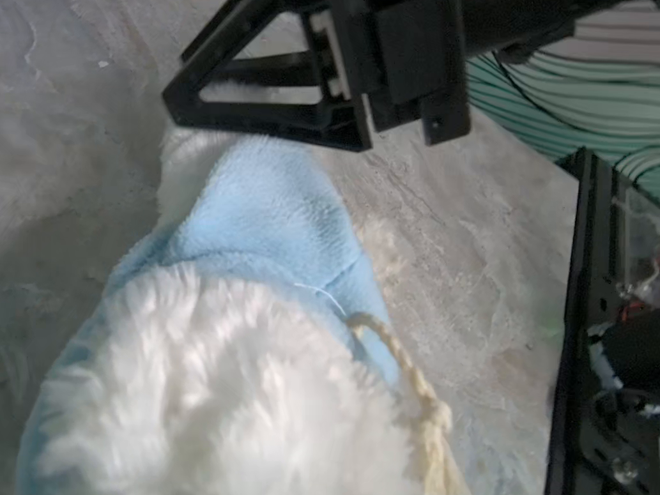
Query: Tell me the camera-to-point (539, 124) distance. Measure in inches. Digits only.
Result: 25.7
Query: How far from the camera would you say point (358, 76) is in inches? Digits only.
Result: 5.8
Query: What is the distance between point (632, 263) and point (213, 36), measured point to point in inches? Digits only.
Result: 21.0
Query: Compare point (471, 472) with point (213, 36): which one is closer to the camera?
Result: point (213, 36)
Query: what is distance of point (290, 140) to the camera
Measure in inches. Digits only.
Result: 7.0
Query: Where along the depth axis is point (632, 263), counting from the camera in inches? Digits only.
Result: 21.5
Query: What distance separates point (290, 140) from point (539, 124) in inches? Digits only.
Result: 22.3
